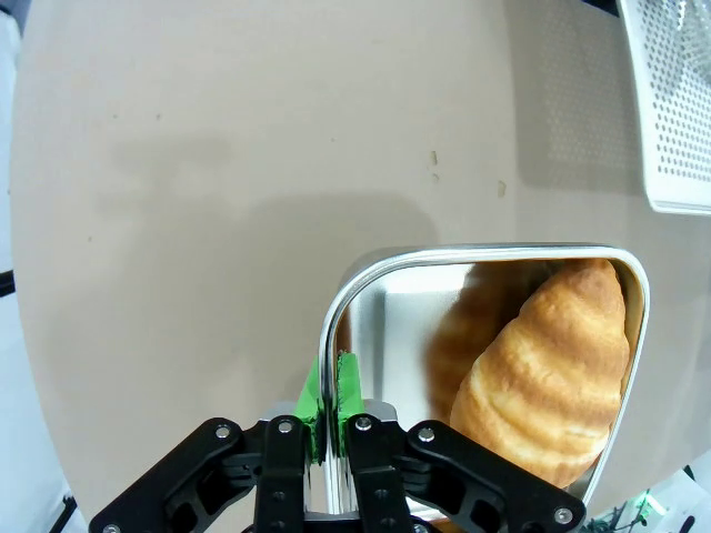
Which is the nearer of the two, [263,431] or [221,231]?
[263,431]

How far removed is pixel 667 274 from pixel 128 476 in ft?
1.843

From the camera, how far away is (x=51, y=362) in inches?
9.76

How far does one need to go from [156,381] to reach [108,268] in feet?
0.291

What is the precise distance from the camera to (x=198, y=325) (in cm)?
26.5

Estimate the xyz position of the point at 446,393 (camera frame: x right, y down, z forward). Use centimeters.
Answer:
(5.1, 6.1, 19.8)

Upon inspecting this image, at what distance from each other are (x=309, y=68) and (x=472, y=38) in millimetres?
129

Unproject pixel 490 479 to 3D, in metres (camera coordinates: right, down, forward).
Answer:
(0.035, 0.049, 0.085)

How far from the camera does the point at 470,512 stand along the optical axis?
89 millimetres

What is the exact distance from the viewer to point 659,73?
11.48 inches

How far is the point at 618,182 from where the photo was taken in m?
0.307

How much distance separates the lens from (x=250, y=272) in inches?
10.42

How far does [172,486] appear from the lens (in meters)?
0.082

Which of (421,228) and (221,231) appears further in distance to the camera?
(421,228)

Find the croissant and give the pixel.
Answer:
(544, 372)

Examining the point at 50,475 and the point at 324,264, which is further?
the point at 50,475

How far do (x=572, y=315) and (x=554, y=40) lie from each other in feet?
0.873

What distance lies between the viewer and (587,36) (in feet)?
0.908
